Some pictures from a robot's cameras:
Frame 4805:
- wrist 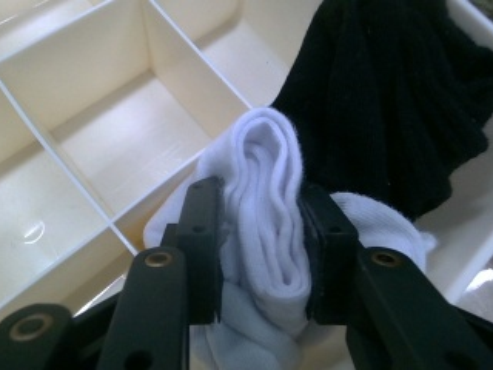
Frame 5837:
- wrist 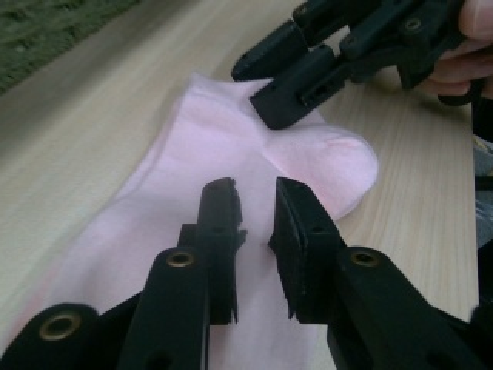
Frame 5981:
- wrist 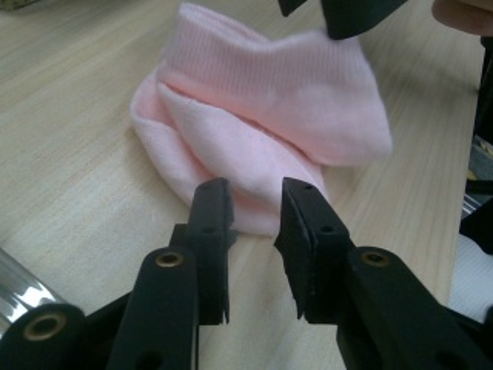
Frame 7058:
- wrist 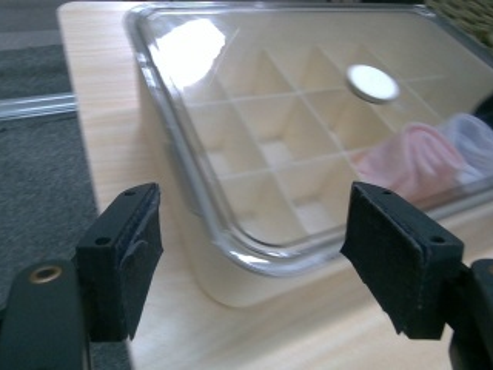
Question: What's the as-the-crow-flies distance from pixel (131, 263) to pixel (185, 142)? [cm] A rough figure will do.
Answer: 10

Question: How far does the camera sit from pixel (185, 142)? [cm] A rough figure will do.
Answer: 16

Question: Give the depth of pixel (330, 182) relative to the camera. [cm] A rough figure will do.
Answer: 25

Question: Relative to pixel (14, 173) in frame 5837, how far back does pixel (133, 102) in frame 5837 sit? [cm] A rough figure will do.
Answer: 4

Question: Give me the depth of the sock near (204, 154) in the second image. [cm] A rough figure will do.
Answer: 13

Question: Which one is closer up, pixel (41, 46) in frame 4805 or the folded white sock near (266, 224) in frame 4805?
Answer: folded white sock near (266, 224) in frame 4805

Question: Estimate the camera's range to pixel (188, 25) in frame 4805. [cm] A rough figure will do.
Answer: 16

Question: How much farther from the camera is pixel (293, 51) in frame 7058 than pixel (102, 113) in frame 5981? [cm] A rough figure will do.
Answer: 18

